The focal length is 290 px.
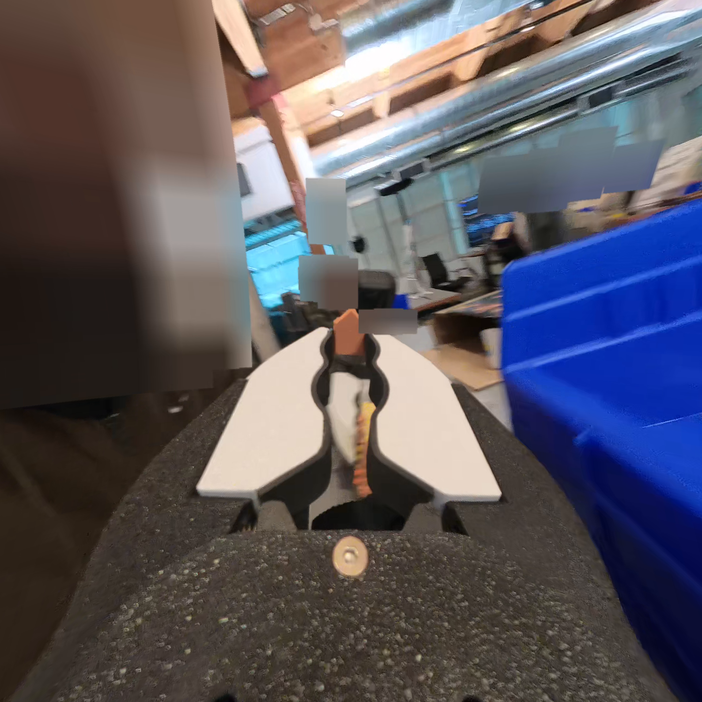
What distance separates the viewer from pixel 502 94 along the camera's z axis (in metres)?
4.132

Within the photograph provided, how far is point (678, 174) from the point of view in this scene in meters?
2.011

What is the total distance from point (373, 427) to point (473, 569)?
37 mm

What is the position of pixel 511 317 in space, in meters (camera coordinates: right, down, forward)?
(0.082, -0.017, 0.150)

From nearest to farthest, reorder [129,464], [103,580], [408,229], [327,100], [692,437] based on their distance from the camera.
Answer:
1. [103,580]
2. [692,437]
3. [129,464]
4. [408,229]
5. [327,100]

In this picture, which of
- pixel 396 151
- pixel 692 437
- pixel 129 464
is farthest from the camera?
pixel 396 151

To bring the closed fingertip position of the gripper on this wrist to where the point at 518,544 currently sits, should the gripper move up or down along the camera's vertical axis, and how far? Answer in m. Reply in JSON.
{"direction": "down", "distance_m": 0.045}

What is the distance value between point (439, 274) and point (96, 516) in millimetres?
4864

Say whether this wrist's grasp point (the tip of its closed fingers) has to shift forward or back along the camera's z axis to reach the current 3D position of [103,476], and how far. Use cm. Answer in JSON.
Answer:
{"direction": "forward", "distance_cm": 8.6}

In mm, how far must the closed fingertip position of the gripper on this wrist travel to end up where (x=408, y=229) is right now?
2498

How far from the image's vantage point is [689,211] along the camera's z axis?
0.137 m

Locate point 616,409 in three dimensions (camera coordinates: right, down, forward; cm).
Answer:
(14.0, 3.1, 15.4)

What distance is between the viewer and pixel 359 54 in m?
2.212

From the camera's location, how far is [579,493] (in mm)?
111

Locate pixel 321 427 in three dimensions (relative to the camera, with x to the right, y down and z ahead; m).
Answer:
(-0.008, 0.021, 0.079)

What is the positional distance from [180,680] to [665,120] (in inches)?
326.54

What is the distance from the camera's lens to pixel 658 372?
0.485 ft

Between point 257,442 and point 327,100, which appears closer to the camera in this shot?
point 257,442

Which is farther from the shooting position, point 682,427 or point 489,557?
point 682,427

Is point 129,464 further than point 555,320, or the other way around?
point 129,464

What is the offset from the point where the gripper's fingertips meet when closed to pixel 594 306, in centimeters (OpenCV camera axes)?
(12.1, -1.3, 0.1)

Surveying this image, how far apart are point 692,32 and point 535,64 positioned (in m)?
2.493

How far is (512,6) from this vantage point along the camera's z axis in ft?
7.393

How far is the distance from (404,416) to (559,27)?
6.292m

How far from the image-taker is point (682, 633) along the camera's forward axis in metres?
0.079

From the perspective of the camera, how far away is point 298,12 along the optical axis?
8.548 ft

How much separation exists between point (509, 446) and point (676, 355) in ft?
0.464
